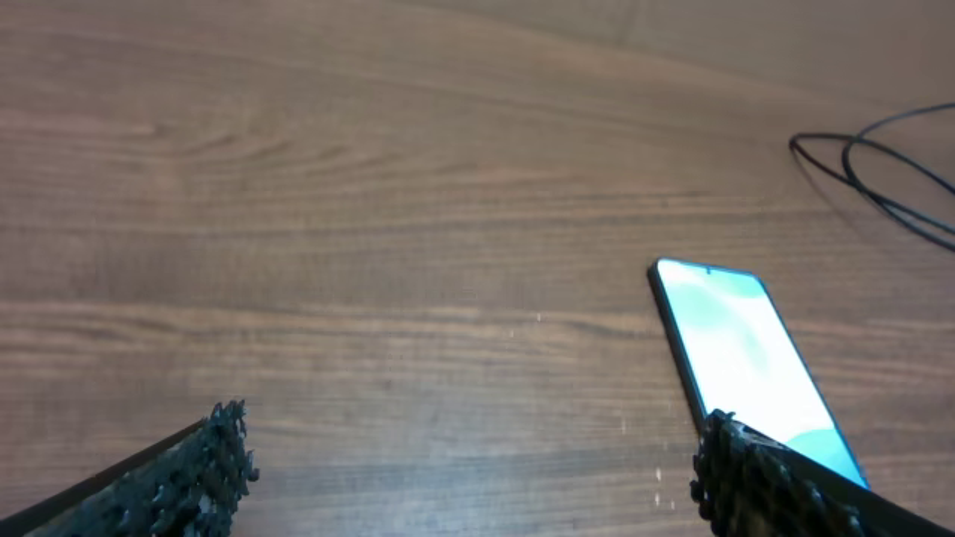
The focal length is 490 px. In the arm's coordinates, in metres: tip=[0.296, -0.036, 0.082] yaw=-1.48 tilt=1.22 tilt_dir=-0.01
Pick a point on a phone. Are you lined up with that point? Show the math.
Phone: at (740, 366)
Spot straight below the gripper: below the image
Offset right in the image ≈ 0.162 m
Offset up in the image ≈ 0.094 m
Image right, in the arm's axes = (cos(yaw), sin(yaw)) = (cos(-1.48), sin(-1.48)) = (0.091, -0.996)
Image up, in the arm's axes = (-sin(yaw), cos(yaw)) = (0.996, 0.091)
Move = offset right × image right + offset up × image up = 0.162 × (0.091, -0.996) + 0.094 × (0.996, 0.091) = (0.108, -0.153) m
New position = tip + move = (0.296, -0.036) + (0.108, -0.153) = (0.404, -0.189) m
Length of the move = √(0.108² + (-0.153)²) = 0.187 m
Lined up (within 0.02 m)? 0.187 ≥ 0.02, so no
